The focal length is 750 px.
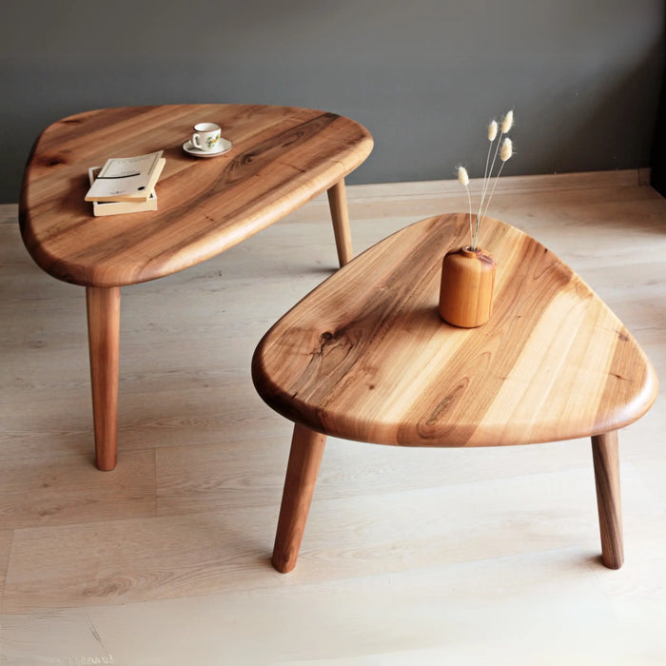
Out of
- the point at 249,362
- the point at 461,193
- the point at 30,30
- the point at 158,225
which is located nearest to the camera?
the point at 158,225

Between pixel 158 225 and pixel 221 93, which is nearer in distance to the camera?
pixel 158 225

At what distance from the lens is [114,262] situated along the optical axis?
1377mm

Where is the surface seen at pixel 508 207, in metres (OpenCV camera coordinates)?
(0.61, -0.43, 2.58)

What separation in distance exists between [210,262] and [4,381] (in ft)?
2.38

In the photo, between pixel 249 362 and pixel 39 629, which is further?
pixel 249 362

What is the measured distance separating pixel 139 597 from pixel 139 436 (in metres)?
0.42

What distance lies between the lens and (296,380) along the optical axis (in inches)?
45.9

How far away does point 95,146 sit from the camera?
184 centimetres

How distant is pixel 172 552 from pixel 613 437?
32.1 inches

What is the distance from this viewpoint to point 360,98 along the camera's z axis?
8.03ft

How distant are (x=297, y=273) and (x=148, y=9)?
0.90 meters

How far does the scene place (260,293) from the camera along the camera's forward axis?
2.13 metres

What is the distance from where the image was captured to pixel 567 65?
246cm

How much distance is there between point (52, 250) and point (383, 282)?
0.63 metres

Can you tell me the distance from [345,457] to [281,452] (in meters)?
0.14

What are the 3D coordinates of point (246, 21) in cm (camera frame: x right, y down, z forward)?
(-26, -95, 228)

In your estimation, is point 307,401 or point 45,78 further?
point 45,78

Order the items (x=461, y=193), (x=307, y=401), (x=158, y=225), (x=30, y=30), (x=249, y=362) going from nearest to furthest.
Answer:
(x=307, y=401) → (x=158, y=225) → (x=249, y=362) → (x=30, y=30) → (x=461, y=193)

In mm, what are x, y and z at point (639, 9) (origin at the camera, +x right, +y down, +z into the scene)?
(987, -1042, 2400)

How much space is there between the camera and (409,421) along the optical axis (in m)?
1.09

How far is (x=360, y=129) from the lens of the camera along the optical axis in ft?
6.35

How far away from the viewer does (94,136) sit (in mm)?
1889
